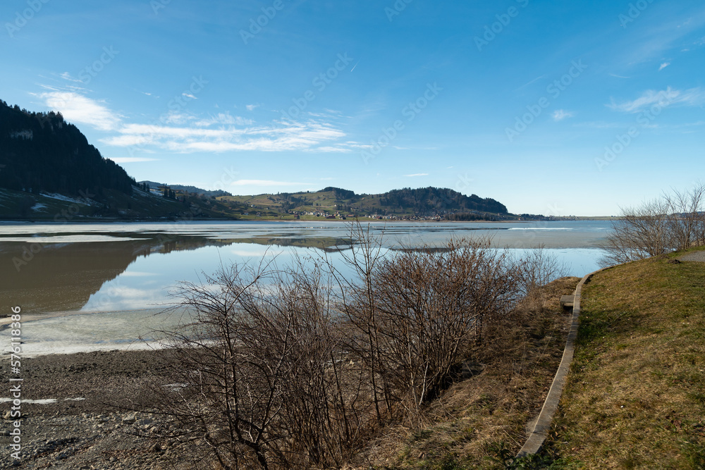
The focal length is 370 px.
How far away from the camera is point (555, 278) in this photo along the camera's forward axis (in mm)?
22953

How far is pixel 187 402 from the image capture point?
5863 mm

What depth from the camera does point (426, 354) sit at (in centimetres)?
803

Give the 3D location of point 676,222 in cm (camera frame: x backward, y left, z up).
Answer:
(-2692, -2337, 92)

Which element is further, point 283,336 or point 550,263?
point 550,263

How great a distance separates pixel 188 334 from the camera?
12953 millimetres

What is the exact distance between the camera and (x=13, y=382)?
31.9ft

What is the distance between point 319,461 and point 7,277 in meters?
26.6

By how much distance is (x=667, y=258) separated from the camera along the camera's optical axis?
14984 mm

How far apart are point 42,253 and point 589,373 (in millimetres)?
41992

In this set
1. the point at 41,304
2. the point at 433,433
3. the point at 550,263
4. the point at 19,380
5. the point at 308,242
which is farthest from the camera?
the point at 308,242

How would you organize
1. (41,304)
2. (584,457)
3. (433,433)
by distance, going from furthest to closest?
(41,304)
(433,433)
(584,457)

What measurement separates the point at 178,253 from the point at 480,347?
108ft

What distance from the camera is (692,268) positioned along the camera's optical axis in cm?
1259

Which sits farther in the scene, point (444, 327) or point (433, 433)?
point (444, 327)

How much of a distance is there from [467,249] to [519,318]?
3.49 m

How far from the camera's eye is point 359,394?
846 cm

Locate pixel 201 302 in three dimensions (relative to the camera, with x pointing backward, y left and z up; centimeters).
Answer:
(-563, 228, -102)

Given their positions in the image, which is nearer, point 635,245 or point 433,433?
point 433,433

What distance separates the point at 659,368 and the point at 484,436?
10.9ft

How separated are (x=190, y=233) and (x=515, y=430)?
69.1 meters

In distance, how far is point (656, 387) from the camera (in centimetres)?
577

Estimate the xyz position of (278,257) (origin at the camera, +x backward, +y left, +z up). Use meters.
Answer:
(-28.34, 5.59, -1.71)
